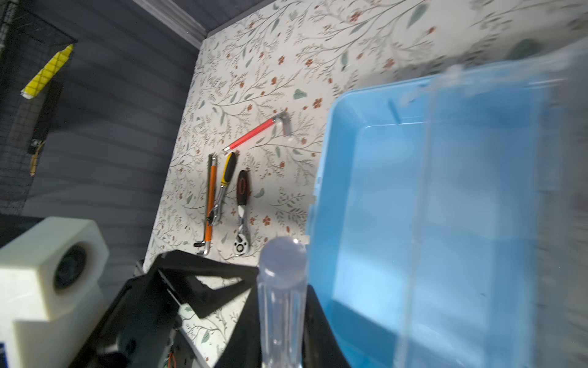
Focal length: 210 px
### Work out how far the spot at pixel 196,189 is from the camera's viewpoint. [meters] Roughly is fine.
I'd estimate 0.52 m.

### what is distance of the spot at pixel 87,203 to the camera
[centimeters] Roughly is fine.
56 cm or so.

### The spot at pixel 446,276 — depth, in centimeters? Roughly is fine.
Somewhere near 20 cm.

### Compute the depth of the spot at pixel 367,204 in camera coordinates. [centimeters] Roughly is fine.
The spot at pixel 367,204 sits about 25 cm away.

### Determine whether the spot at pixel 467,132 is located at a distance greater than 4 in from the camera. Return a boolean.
true

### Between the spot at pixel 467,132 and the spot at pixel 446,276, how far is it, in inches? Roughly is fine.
About 5 in.

